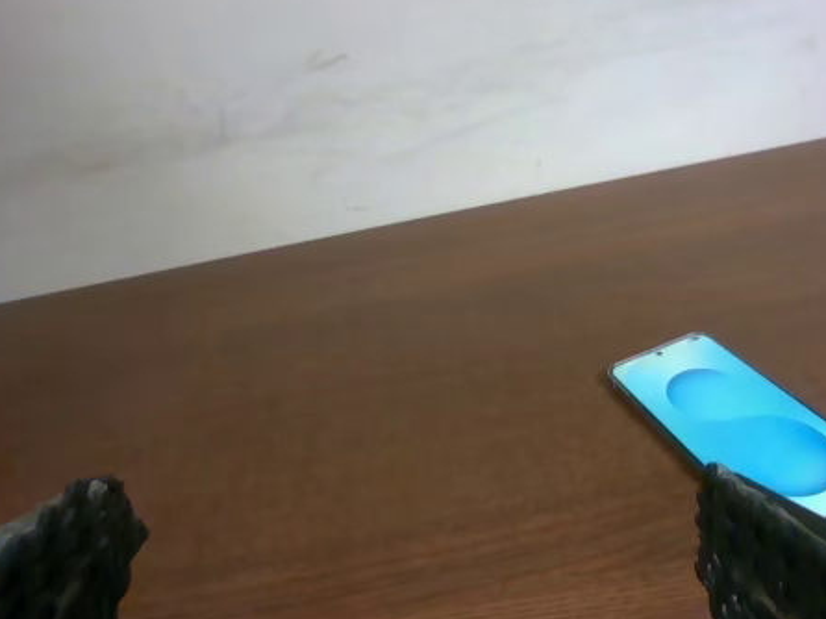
Give the distance from the end effector fingertips to the phone. (Unit: inches)
Answer: My estimate: 11 inches.
